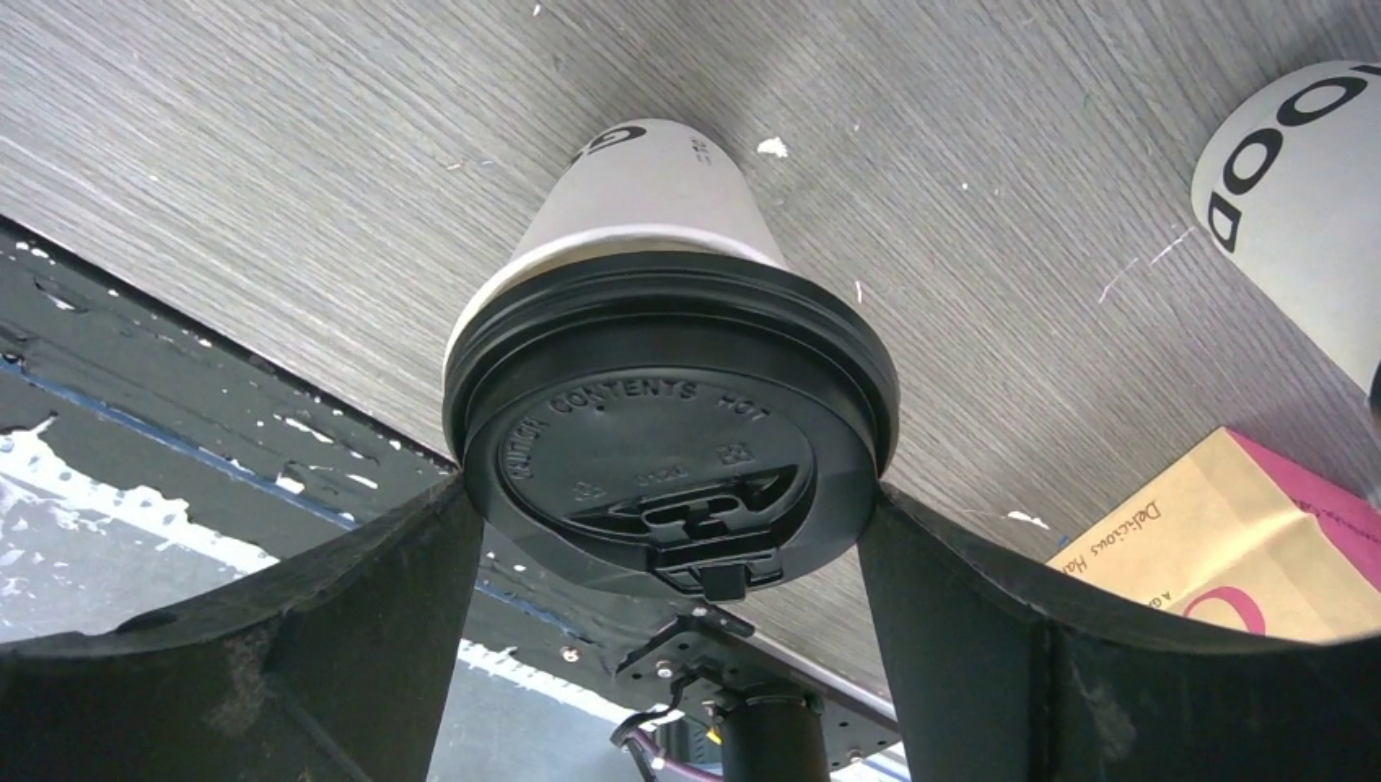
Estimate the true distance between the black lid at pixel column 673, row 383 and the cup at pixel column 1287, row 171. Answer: Approximately 20.4 centimeters.
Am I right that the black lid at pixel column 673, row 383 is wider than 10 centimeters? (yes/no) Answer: No
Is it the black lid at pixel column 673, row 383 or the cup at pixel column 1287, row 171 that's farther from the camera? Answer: The cup is farther.
